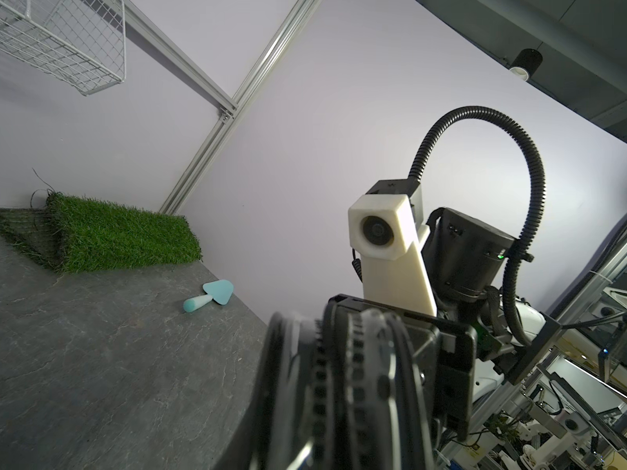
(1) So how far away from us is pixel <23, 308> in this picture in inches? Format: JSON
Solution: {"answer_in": 14.2}
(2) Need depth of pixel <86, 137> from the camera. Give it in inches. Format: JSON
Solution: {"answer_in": 20.6}
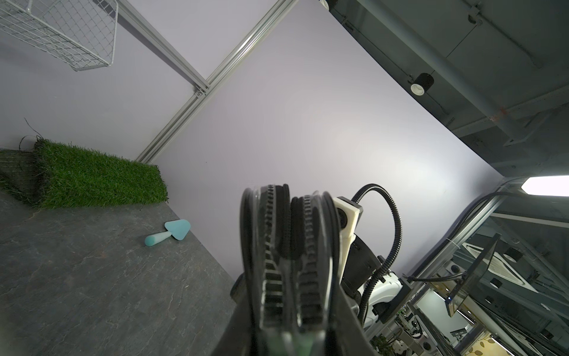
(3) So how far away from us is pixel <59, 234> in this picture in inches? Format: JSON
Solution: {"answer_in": 15.4}
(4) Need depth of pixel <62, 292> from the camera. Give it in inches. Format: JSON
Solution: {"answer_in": 13.1}
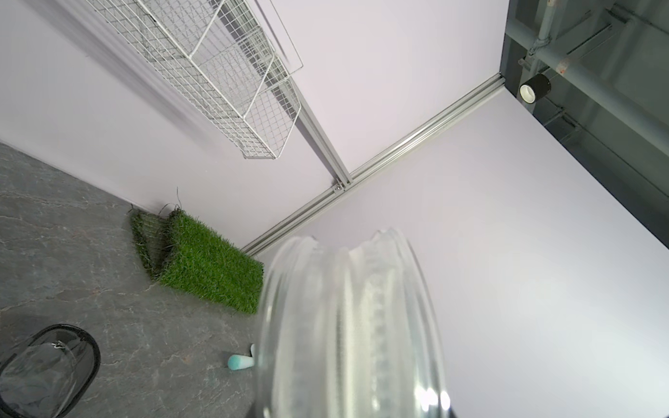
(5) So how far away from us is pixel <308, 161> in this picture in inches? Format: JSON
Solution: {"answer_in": 34.0}
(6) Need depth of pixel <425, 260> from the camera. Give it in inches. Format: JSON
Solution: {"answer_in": 34.3}
